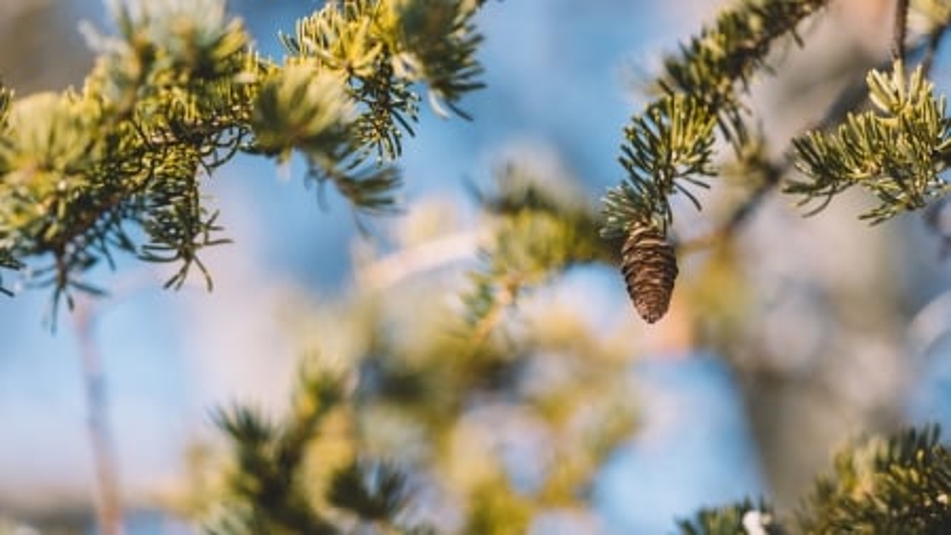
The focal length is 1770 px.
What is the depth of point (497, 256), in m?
0.932
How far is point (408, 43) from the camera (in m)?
0.671
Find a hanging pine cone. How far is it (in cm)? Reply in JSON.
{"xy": [649, 271], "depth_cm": 71.6}
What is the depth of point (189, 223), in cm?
70.4
